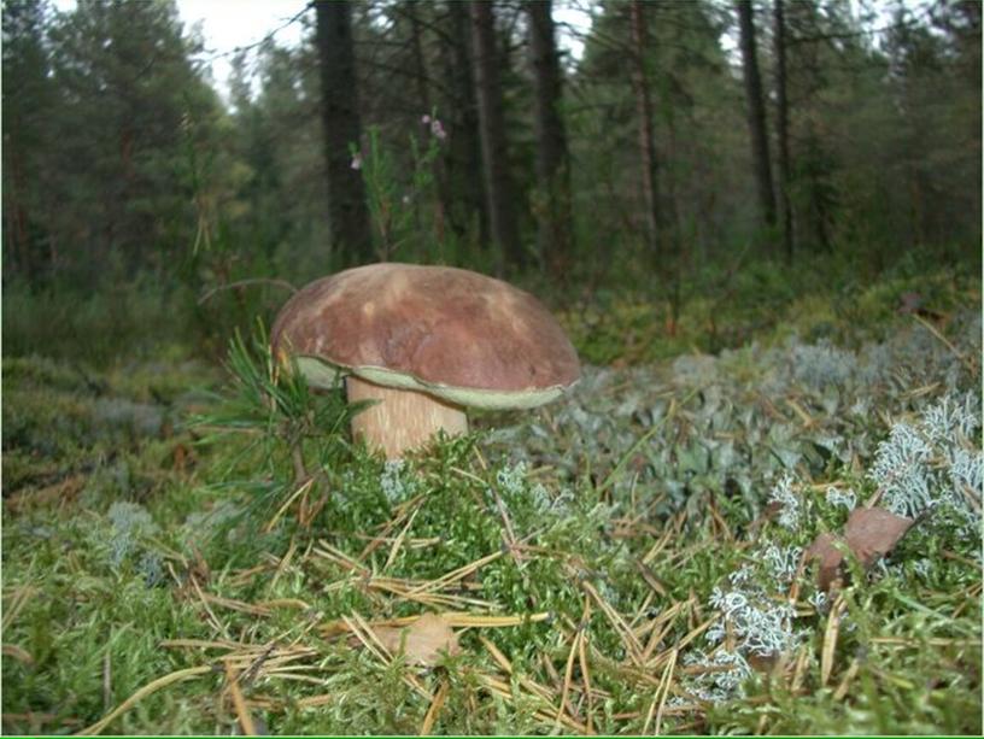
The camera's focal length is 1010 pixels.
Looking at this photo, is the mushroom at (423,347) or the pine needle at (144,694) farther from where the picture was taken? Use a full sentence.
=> Given the mushroom at (423,347) and the pine needle at (144,694), the farther one from the lens is the mushroom.
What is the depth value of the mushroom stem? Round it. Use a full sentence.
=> The z-distance from the camera to the mushroom stem is 47 cm.
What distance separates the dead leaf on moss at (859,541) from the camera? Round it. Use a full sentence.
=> In camera coordinates, the dead leaf on moss at (859,541) has a depth of 34 cm.
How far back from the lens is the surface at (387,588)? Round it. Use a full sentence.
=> The distance between the lens and the surface at (387,588) is 39 cm.
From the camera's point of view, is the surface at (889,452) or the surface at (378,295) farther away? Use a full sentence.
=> Between the surface at (889,452) and the surface at (378,295), the one that lies farther from the camera is the surface at (378,295).
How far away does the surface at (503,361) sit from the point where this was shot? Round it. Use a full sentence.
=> The camera is separated from the surface at (503,361) by 42 cm.
